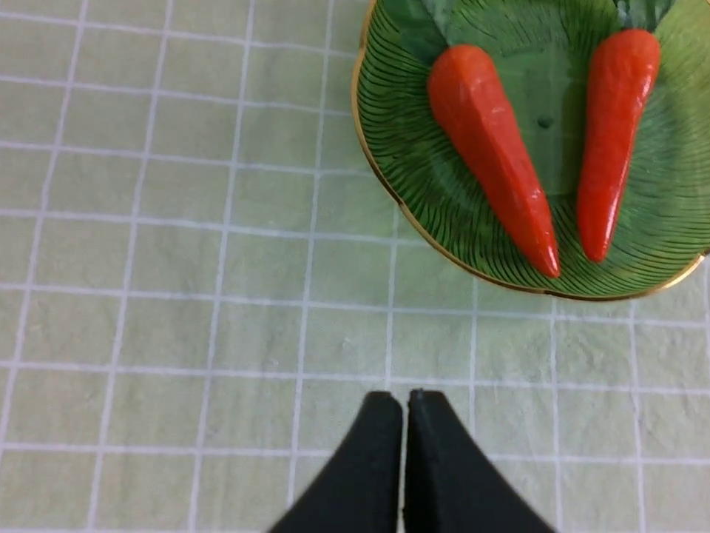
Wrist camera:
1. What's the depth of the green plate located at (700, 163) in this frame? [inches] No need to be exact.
16 in
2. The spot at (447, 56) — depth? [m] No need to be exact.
0.37 m
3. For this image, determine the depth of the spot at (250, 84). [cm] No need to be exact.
40 cm
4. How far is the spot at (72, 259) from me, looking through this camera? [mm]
366 mm
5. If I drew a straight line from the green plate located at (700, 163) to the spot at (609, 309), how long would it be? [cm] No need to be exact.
11 cm
